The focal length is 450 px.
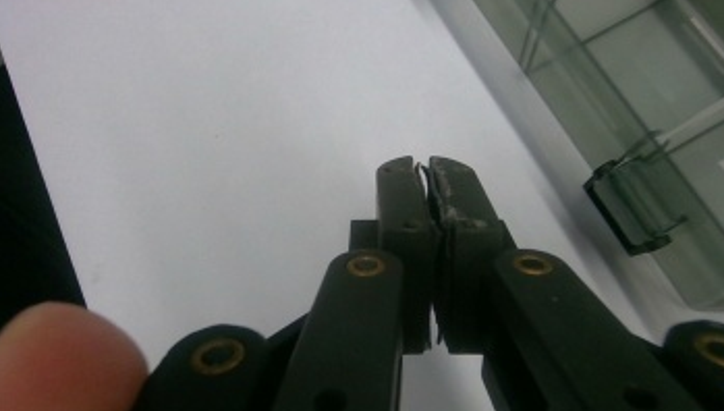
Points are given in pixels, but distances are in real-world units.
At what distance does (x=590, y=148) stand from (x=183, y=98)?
0.150 m

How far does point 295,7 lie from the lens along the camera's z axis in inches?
7.10

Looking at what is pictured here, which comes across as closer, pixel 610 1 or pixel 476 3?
pixel 610 1

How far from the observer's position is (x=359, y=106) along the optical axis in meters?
0.167

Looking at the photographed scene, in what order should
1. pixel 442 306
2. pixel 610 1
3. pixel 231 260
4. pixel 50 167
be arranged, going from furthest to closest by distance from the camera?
pixel 50 167 > pixel 231 260 > pixel 610 1 > pixel 442 306

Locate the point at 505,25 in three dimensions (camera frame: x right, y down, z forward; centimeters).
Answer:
(4.9, -6.1, 15.1)

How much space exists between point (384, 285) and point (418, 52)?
4.73 inches

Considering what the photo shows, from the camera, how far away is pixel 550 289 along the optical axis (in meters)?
0.067

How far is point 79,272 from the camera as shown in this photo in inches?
6.74

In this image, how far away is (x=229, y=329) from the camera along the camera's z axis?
0.216 feet

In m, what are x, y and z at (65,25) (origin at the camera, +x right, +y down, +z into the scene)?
(-0.126, -0.076, 0.199)

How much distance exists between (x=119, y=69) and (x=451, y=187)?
0.521 feet

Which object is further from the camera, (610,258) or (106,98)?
(106,98)

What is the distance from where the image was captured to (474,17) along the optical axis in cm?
16.6

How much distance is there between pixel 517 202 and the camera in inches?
5.87

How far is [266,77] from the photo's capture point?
176mm

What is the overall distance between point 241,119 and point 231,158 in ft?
0.052

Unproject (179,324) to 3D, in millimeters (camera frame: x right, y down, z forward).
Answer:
(-64, 42, 162)

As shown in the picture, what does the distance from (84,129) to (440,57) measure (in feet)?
0.469

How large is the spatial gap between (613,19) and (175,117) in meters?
0.164

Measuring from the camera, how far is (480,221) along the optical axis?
0.269 feet

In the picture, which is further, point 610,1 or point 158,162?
point 158,162

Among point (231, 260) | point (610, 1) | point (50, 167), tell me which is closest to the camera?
point (610, 1)
